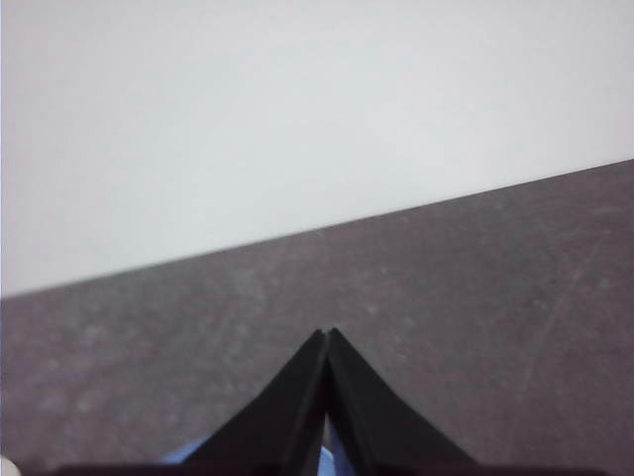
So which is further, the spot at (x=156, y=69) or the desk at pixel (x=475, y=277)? The farther one is the spot at (x=156, y=69).
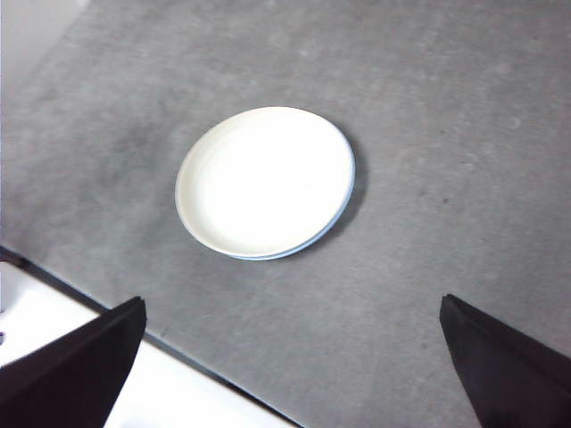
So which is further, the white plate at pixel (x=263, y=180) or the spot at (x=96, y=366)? The farther one is the white plate at pixel (x=263, y=180).
